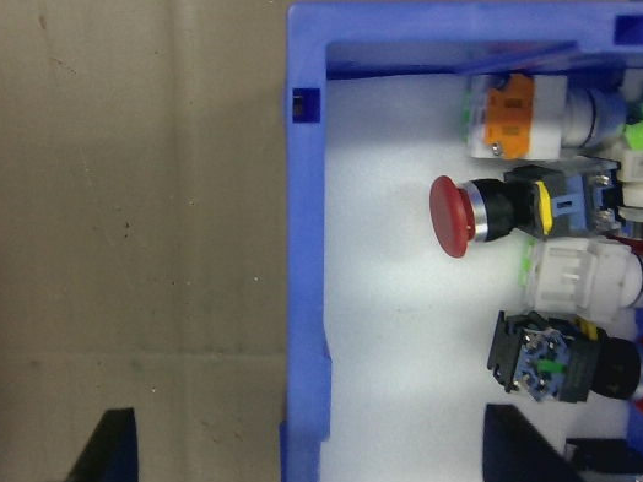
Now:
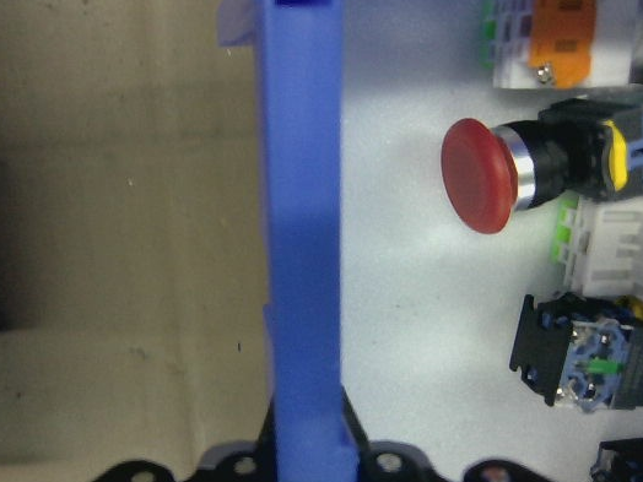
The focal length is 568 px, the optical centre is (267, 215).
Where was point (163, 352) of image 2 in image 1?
out of view
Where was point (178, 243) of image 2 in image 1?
[198, 459]
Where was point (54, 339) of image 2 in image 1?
out of view
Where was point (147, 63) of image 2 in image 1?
[184, 295]
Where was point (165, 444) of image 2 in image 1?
out of view
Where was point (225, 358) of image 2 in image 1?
out of view
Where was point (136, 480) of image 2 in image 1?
on the gripper
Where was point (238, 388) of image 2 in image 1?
out of view
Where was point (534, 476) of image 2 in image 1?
on the gripper
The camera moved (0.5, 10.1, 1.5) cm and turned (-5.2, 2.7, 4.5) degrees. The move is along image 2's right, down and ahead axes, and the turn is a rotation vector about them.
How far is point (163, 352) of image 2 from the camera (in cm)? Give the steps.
Same point in image 1: out of view, so can't triangulate
Depth: about 35.1 cm
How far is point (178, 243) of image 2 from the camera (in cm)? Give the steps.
Same point in image 1: (198, 459)
Lens distortion: small
With the camera's turn undone = (198, 459) rotated by (5.2, -2.7, -4.5) degrees = (190, 407)
Shift in y = 407 - 243 = 164 px
Pixels from centre = 407 - 215 = 192 px
Depth = (focal length * move down - pixels from centre * move ahead) / shift = (568 * 10.1 - 192 * 1.5) / 164 = (5736.8 - 288) / 164 = 5448.8 / 164 = 33.2 cm
